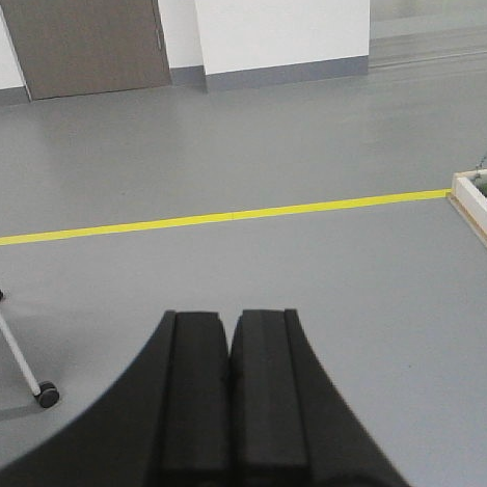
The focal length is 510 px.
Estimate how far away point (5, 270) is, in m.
1.732
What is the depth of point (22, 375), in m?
1.318
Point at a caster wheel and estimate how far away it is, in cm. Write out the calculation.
Pixel: (48, 398)
Endpoints: (39, 383), (53, 404)
Size in the image = sqrt((53 - 39)^2 + (404 - 383)^2) = 25 px
Real size ≈ 5.9 cm
Depth = focal length * real size / size in the image = 510 * 5.9 / 25 = 120.4 cm
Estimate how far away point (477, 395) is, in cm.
111.1
